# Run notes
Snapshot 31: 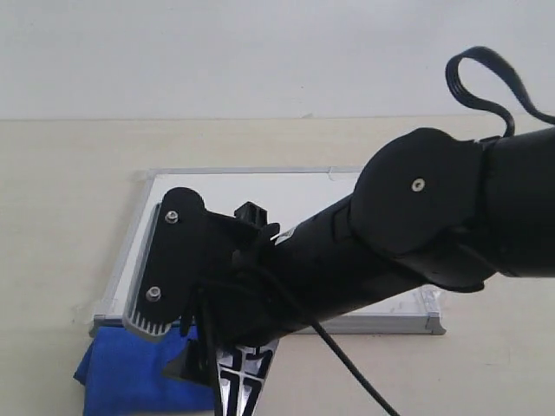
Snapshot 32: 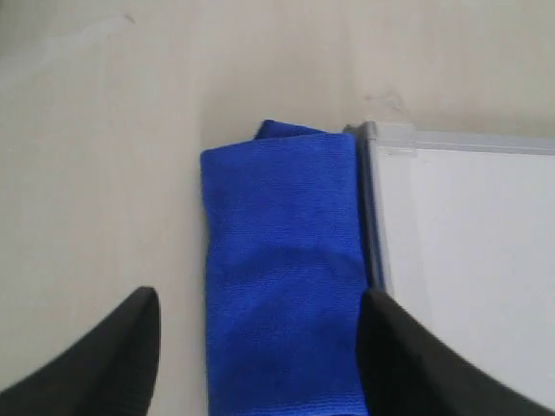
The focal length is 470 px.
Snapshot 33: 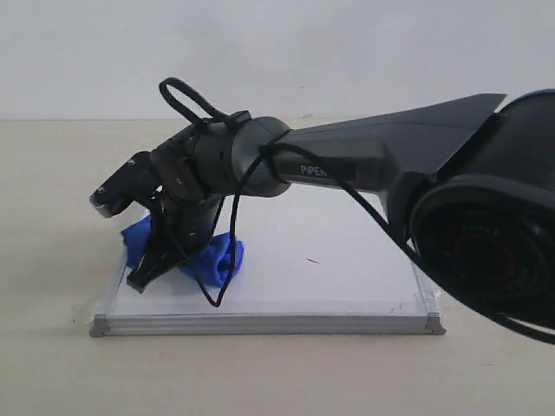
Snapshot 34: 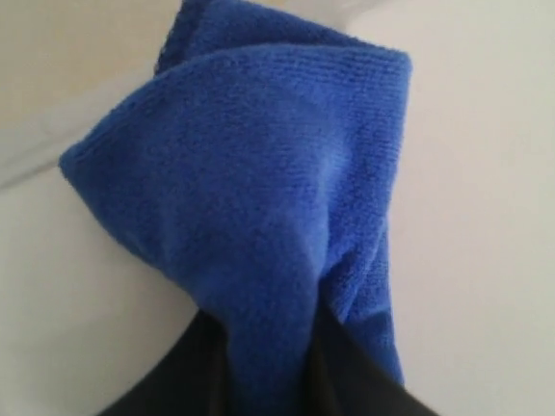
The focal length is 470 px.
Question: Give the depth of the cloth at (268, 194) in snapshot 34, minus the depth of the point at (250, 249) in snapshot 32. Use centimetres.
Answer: -14.4 cm.

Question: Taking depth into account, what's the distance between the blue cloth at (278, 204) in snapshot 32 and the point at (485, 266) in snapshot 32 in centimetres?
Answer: Around 14.5 cm.

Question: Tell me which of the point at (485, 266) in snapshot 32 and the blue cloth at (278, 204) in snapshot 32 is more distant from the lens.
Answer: The point at (485, 266) in snapshot 32.

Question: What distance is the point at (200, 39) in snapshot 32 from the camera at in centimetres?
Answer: Around 32.0 cm.

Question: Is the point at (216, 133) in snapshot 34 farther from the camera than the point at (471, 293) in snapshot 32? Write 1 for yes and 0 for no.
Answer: 0

